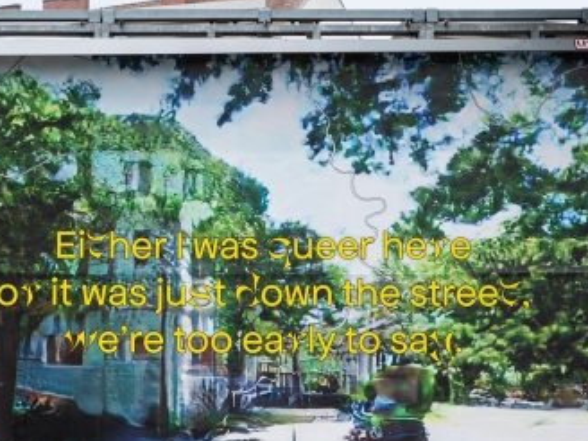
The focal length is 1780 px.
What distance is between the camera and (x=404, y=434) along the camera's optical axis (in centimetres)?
1297

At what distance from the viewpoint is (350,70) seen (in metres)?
13.2

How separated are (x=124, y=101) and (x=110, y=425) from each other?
7.84 feet

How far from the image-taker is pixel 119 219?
13.1 metres

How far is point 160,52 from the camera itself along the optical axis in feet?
43.0

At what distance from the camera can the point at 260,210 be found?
13112 mm

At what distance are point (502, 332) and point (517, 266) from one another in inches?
19.6

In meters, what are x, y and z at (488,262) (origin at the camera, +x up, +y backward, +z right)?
(-0.31, -13.11, 1.43)

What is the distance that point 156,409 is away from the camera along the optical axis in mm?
12955

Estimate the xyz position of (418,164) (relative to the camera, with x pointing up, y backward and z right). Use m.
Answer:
(0.42, -13.18, 0.92)

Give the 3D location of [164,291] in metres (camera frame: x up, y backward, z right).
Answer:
(-0.52, -13.01, -0.95)

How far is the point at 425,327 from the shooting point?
1306 cm

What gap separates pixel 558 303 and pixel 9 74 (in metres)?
4.37

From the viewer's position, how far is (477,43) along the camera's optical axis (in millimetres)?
13152

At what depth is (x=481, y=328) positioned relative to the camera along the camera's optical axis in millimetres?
13070

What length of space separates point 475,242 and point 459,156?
65 centimetres

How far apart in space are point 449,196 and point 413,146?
1.49 feet

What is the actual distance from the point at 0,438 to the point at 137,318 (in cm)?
133
